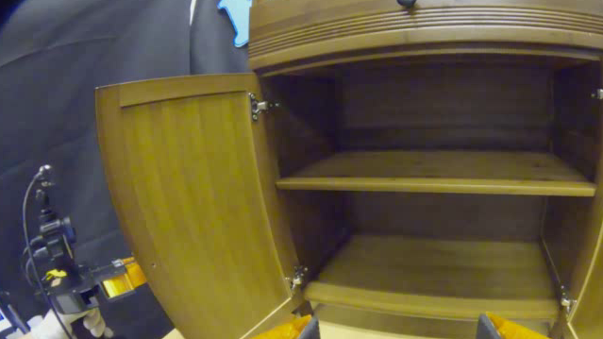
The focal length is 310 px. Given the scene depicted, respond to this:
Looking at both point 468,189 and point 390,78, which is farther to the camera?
point 390,78

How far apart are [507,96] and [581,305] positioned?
530 millimetres

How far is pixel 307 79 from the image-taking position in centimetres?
64.1

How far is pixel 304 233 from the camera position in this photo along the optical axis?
0.64 meters

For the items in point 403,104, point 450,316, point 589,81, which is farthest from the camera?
point 403,104

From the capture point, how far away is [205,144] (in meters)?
0.44

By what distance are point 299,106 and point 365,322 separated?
532 millimetres

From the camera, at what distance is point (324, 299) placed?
57.7cm

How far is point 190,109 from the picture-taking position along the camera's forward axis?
0.42 m

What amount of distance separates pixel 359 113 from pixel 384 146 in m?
0.12

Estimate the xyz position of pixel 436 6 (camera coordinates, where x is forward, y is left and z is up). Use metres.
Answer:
(0.320, -0.154, 0.257)

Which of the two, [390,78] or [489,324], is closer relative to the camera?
[489,324]

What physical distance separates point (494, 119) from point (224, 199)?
60.1cm

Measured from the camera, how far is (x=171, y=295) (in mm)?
388

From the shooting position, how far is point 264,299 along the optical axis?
526 millimetres

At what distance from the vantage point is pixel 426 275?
0.58 m

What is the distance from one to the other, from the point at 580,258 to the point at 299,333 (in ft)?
1.45

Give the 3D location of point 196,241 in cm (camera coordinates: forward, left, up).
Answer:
(43.2, 16.6, -11.5)

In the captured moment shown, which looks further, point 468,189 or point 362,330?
point 362,330

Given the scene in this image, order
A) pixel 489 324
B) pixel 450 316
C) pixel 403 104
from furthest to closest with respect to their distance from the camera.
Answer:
pixel 403 104 → pixel 450 316 → pixel 489 324

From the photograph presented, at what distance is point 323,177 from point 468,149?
0.34 metres

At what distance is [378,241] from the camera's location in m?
0.79

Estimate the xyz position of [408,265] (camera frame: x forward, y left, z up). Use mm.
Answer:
(635, -242, -256)
